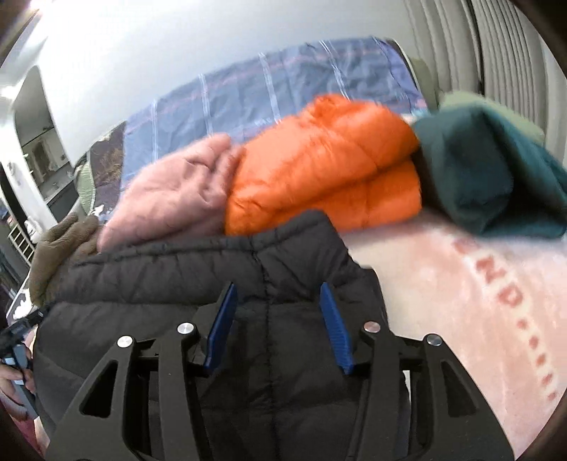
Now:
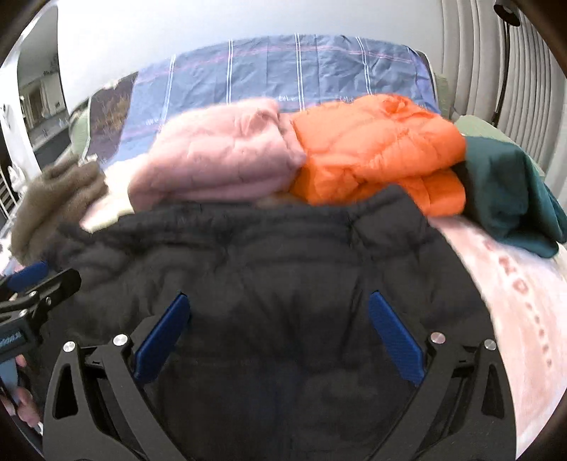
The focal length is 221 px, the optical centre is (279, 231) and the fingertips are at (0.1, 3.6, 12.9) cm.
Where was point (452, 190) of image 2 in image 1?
[399, 189]
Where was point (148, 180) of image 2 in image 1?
[109, 239]
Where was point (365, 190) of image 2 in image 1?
[279, 217]
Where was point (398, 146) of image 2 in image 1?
[310, 158]
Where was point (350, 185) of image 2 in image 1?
[259, 217]
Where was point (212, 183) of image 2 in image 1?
[154, 236]
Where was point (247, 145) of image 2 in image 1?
[174, 197]
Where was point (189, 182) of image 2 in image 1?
[136, 237]
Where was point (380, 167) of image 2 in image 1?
[288, 189]
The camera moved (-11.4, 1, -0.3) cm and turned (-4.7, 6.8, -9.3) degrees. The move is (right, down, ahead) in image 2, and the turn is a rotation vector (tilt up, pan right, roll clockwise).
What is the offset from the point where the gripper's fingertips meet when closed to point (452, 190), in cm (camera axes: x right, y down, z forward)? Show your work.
In image 1: (399, 189)
Lens distortion: too large to triangulate
Depth by eye ≈ 21.9 cm
Right of the camera ≈ 22.6 cm
Down from the camera ≈ -5.4 cm
Offset = (right, down, depth) - fingertips = (22.6, -5.4, 21.9) - (0.1, 3.6, 12.9) = (22.5, -9.0, 9.0) cm
Between the fingers? no
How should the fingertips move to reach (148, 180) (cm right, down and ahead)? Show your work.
In image 1: (109, 239)
Lens distortion: too large to triangulate
Depth by eye ≈ 21.8 cm
Right of the camera ≈ -15.1 cm
Down from the camera ≈ -5.9 cm
Offset = (right, down, depth) - fingertips = (-15.1, -5.9, 21.8) - (0.1, 3.6, 12.9) = (-15.2, -9.5, 8.9) cm
Between the fingers? no
